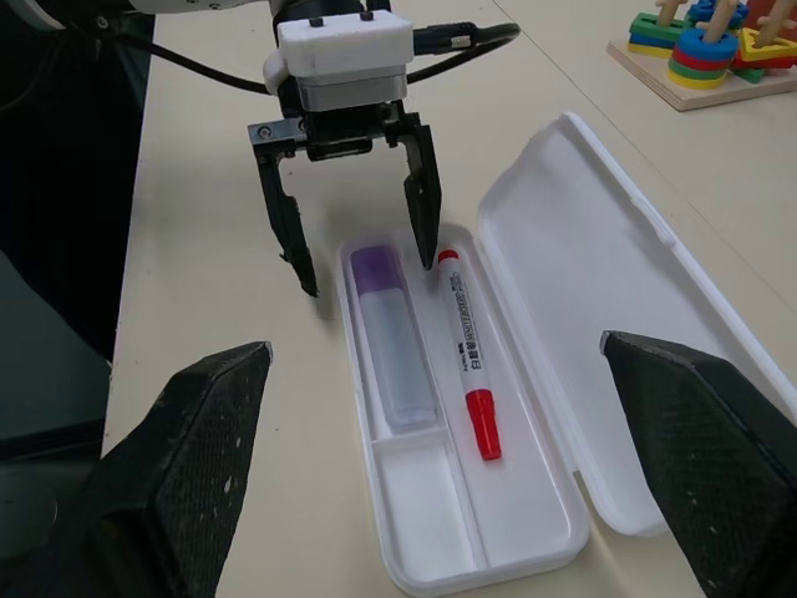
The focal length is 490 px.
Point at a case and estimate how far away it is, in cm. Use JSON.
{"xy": [577, 261], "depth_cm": 23.6}
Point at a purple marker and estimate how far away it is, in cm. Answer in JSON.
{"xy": [396, 354], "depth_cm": 26.4}
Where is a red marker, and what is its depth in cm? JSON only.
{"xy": [463, 327], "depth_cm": 26.8}
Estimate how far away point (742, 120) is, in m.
0.41
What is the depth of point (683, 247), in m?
0.18
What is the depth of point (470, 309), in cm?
27.8
